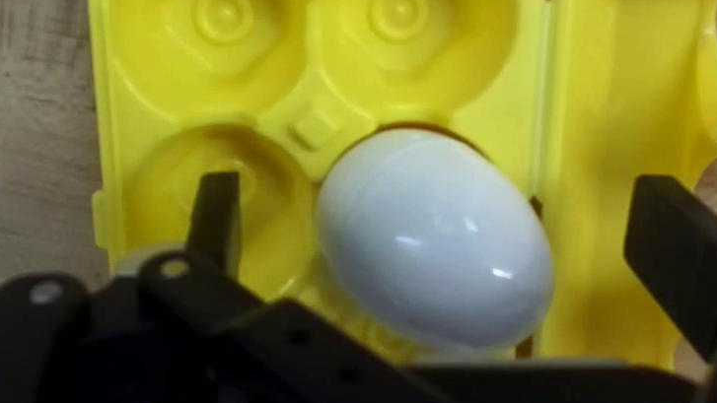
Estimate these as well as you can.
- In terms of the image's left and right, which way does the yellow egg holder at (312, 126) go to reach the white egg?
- Right.
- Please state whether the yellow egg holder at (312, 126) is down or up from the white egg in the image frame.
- Up.
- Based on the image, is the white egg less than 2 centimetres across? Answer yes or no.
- No.
